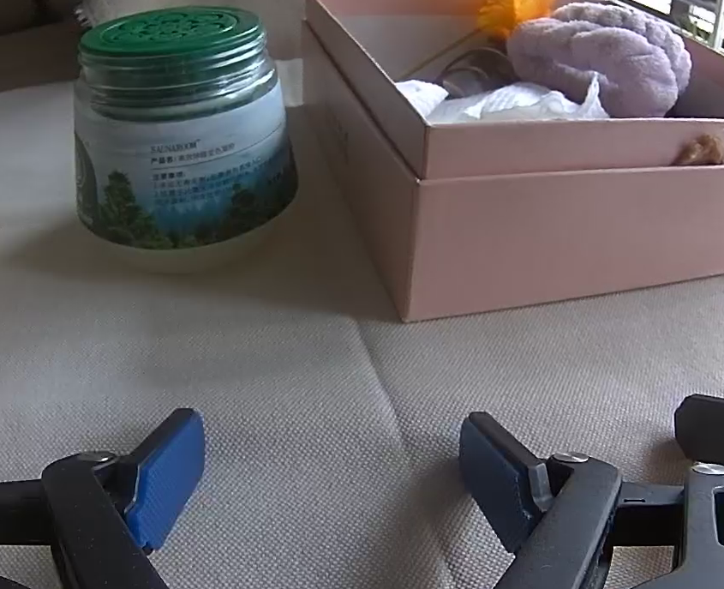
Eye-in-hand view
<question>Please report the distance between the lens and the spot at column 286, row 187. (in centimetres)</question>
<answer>22.7</answer>
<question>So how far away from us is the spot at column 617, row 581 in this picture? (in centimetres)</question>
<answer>12.9</answer>
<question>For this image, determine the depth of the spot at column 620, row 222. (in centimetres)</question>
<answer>20.4</answer>
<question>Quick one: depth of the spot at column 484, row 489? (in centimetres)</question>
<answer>12.5</answer>
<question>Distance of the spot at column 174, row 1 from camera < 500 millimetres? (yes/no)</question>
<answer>Yes</answer>
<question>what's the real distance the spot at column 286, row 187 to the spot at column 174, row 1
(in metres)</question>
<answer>0.223</answer>
